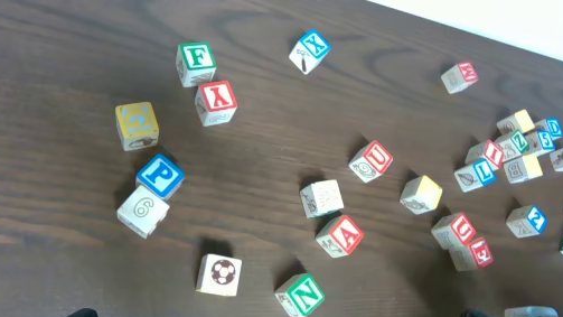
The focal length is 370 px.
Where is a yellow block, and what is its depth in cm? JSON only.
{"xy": [135, 119], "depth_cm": 31.1}
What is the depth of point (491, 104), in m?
0.545
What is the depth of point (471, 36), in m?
0.573
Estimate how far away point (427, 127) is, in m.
0.482
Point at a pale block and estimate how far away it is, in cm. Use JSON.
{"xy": [221, 268], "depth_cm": 30.5}
